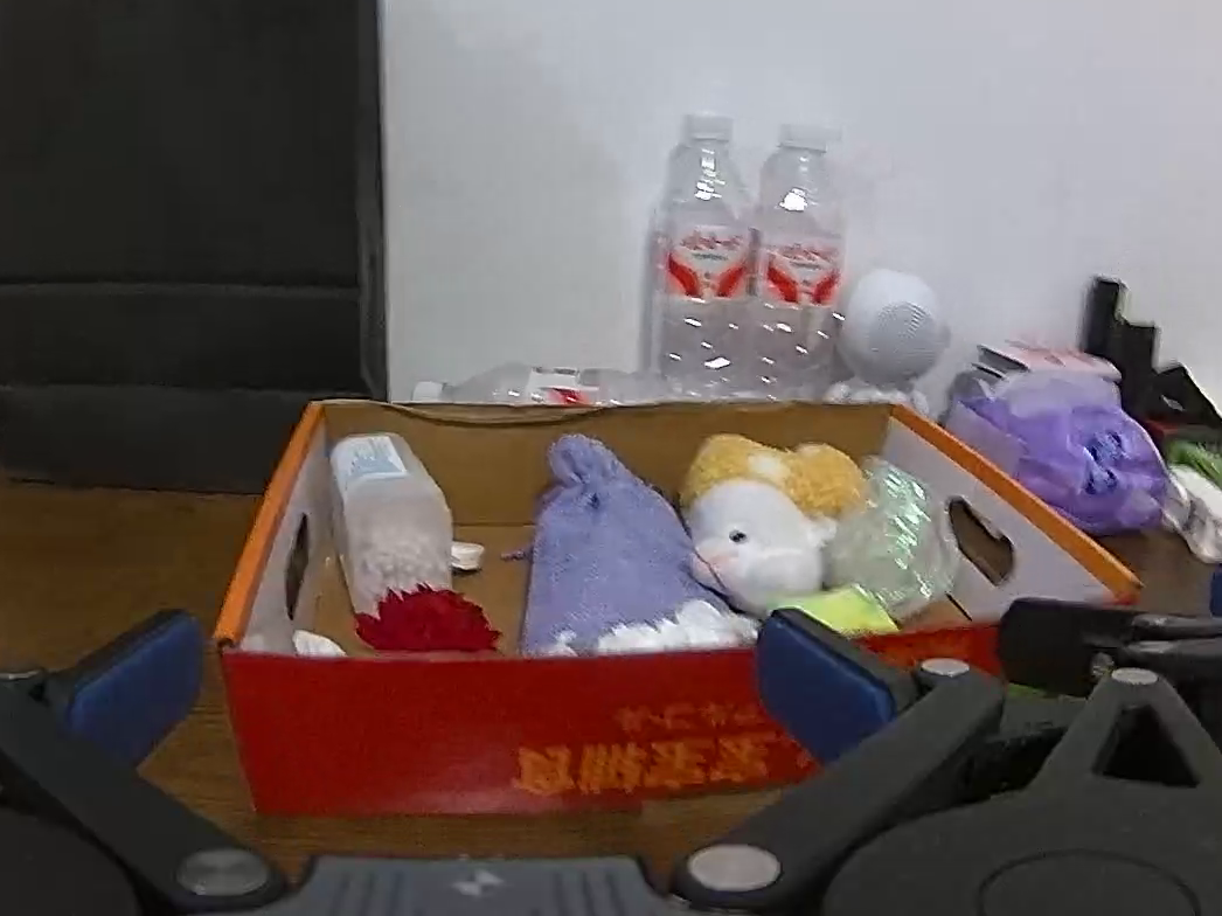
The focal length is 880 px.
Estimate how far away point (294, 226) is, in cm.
46.6
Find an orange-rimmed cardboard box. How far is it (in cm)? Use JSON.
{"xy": [366, 734], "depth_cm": 24.7}
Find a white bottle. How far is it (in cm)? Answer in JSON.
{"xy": [703, 217], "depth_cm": 53.3}
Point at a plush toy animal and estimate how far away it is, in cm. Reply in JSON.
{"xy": [762, 507], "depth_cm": 38.1}
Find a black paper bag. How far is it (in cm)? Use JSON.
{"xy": [178, 133], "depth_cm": 45.5}
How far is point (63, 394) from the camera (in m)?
0.498
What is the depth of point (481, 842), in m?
0.253
